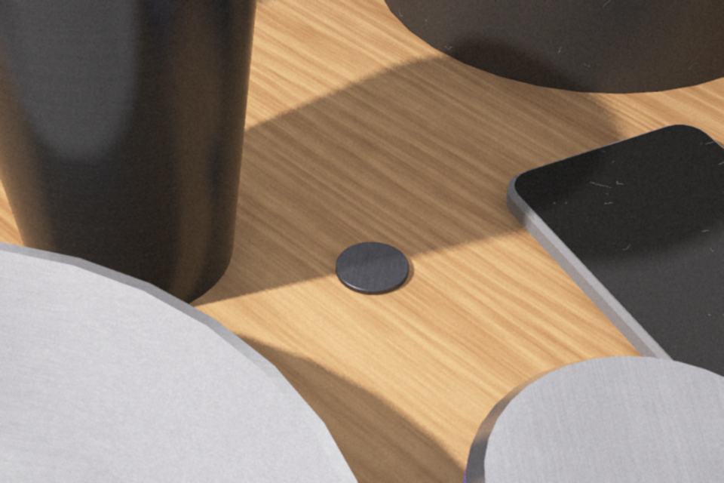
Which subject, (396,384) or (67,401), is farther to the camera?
(396,384)

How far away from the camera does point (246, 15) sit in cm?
34.8

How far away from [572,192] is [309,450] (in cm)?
15.8

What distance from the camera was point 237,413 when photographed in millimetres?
323

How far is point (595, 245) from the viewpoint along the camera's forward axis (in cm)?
40.9

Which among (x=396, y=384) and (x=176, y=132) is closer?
(x=176, y=132)

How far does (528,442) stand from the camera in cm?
31.6

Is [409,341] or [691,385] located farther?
[409,341]

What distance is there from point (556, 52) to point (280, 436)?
21.3 centimetres

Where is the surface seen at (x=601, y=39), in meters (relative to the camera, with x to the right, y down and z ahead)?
(0.081, -0.068, 0.468)

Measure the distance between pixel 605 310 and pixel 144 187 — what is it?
5.36 inches

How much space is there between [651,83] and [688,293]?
0.367 ft

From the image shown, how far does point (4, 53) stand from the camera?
327mm

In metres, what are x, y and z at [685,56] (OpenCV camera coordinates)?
(0.112, -0.064, 0.477)

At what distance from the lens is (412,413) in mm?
369

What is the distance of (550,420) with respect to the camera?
12.66 inches

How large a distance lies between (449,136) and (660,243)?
0.283 feet

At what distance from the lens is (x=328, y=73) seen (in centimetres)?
48.9

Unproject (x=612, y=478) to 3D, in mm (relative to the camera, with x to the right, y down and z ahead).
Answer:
(56, 53, 309)

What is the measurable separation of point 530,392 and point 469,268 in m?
0.090

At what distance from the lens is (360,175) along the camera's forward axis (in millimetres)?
446
